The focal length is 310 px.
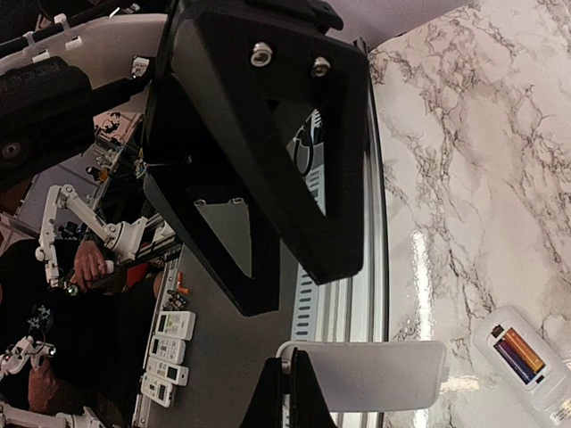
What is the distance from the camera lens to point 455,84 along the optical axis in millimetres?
346

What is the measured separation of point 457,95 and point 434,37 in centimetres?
15.8

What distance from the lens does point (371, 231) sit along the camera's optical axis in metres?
0.355

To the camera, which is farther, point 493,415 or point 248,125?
point 493,415

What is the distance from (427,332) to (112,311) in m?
0.987

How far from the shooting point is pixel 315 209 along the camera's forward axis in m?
0.076

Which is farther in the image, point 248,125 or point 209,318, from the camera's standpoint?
point 209,318

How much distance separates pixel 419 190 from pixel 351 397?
0.289 m

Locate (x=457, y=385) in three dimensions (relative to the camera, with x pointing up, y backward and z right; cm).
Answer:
(-15.2, -20.8, 15.7)

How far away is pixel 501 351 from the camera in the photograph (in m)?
0.181

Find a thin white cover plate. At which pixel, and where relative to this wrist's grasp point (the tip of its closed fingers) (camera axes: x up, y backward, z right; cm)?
(370,374), offset (-0.4, 0.4, 2.9)

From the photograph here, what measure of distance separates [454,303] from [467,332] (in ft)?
0.101

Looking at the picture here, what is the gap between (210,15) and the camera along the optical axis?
0.223ft

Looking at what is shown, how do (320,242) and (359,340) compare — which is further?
(359,340)

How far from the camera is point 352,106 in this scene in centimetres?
9.2

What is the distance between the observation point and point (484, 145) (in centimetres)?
28.6

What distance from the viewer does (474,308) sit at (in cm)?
23.1

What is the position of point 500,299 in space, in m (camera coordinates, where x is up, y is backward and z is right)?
(-0.077, -0.216, 0.197)
